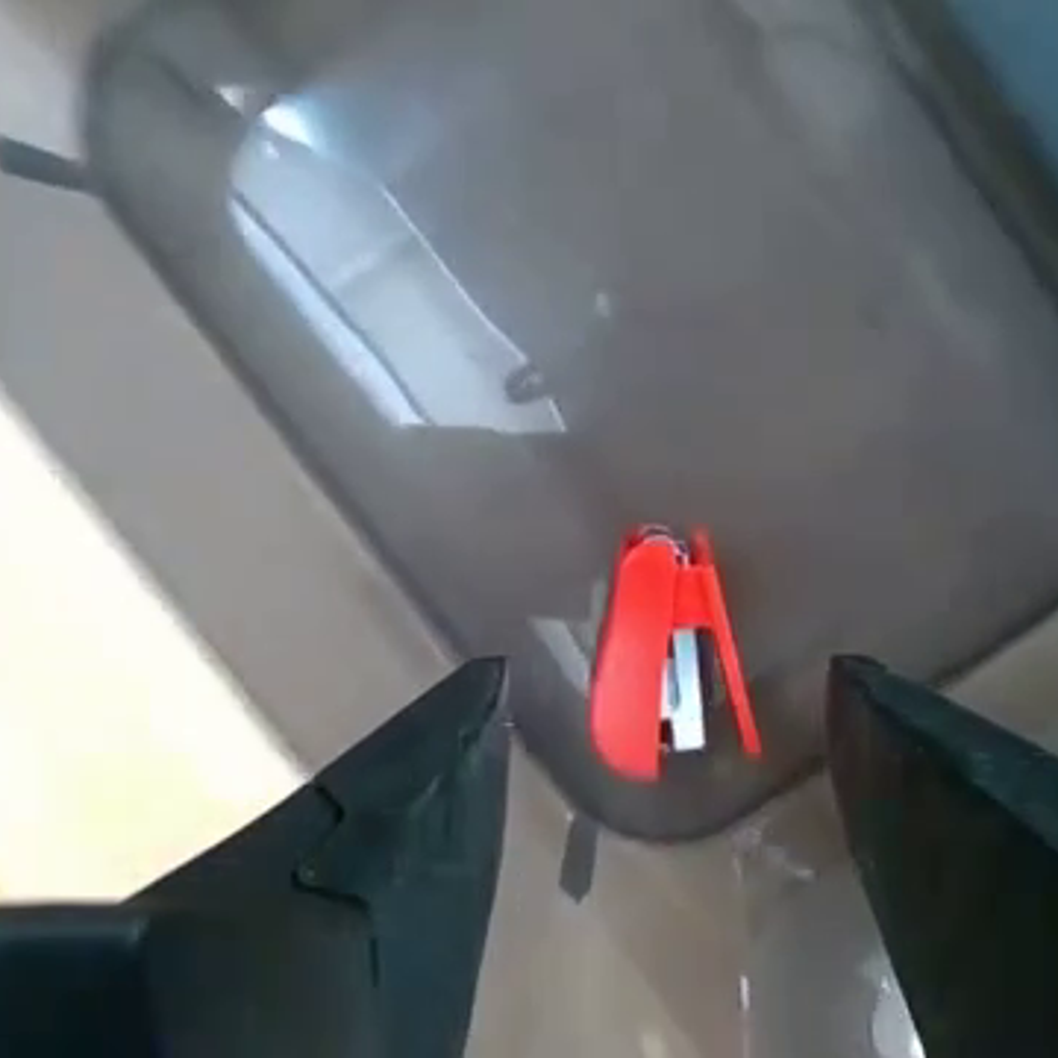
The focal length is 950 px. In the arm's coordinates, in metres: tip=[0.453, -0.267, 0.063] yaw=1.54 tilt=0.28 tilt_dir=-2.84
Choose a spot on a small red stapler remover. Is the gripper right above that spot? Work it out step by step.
Small red stapler remover: pixel (668, 606)
Where the gripper would land: (678, 630)
Offset right in the picture ~ -0.002 m
Offset up in the picture ~ 0.004 m
Picture right, in the arm's axes = (cos(yaw), sin(yaw)) = (cos(1.54), sin(1.54)) = (0.031, 1.000)
Picture up, in the arm's axes = (-sin(yaw), cos(yaw)) = (-1.000, 0.031)
Move = offset right * picture right + offset up * picture up = -0.002 * (0.031, 1.000) + 0.004 * (-1.000, 0.031) = (-0.004, -0.002) m
Goal = tip + move = (0.453, -0.267) + (-0.004, -0.002) = (0.449, -0.269) m
Distance to move = sqrt((-0.004)**2 + (-0.002)**2) = 0.004 m
Lined up (within 0.02 m)? 0.004 < 0.02, so yes
